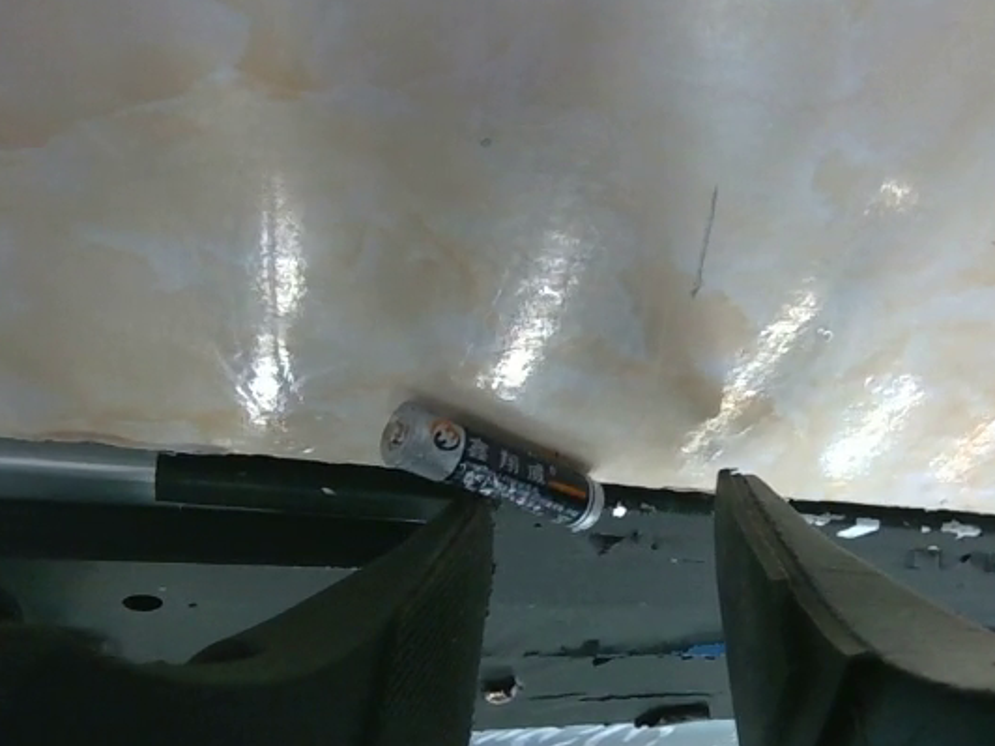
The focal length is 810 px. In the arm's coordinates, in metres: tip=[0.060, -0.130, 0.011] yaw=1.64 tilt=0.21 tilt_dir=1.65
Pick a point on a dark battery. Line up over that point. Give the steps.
Dark battery: at (432, 447)
Spot straight below the gripper: (607, 465)
Offset right in the image ≈ -0.030 m
Offset up in the image ≈ 0.021 m
Image right, in the arm's axes = (cos(yaw), sin(yaw)) = (cos(1.64), sin(1.64)) = (-0.069, 0.998)
Image up, in the arm's axes = (-sin(yaw), cos(yaw)) = (-0.998, -0.069)
Move = offset right × image right + offset up × image up = -0.030 × (-0.069, 0.998) + 0.021 × (-0.998, -0.069) = (-0.019, -0.031) m
Target = tip + move = (0.060, -0.130) + (-0.019, -0.031) = (0.041, -0.161) m
Length of the move = √((-0.019)² + (-0.031)²) = 0.036 m
Lined up before moving (within 0.02 m)? 0.036 ≥ 0.02, so no
